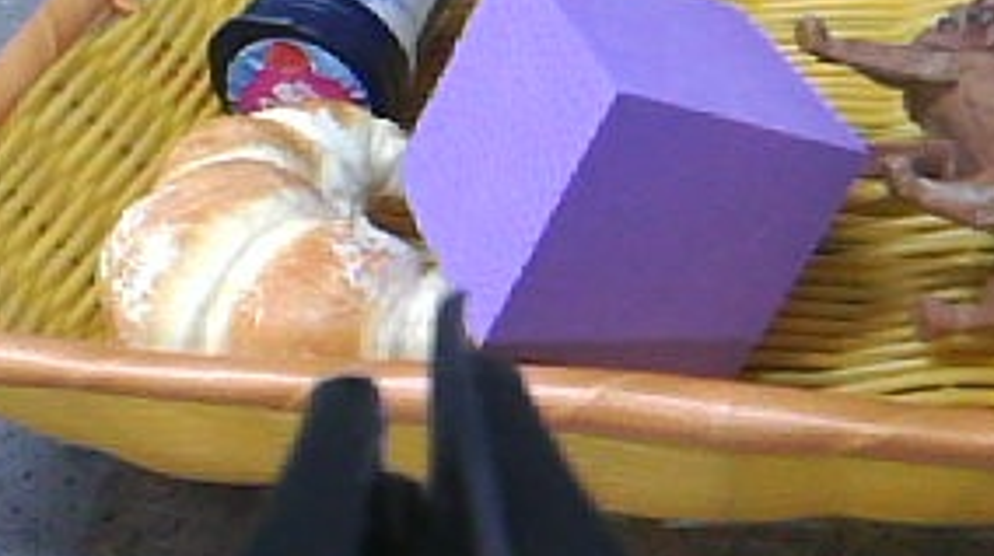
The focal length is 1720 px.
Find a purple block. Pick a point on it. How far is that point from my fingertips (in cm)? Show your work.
Where the fingertips would meet: pixel (432, 501), depth ≈ 11.7 cm
Purple block: pixel (628, 173), depth ≈ 31.1 cm
Ahead = object depth − fingertip depth = 31.1 − 11.7 = 19.4 cm
Right of the fingertips ≈ 4.0 cm
Down from the fingertips ≈ -0.6 cm
Total distance = √(ahead² + right² + down²) = √(19.4² + 4.0² + (-0.6)²) = 19.8 cm
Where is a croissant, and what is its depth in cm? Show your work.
Pixel: (253, 246)
Opposite edges: (110, 230), (393, 230)
Apparent size = 393 − 110 = 283 px
Actual size ≈ 5.8 cm
Depth = focal length × actual size / apparent size = 1720 × 5.8 / 283 = 35.3 cm
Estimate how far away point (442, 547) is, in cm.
9.5
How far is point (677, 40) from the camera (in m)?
0.337
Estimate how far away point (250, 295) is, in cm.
33.2
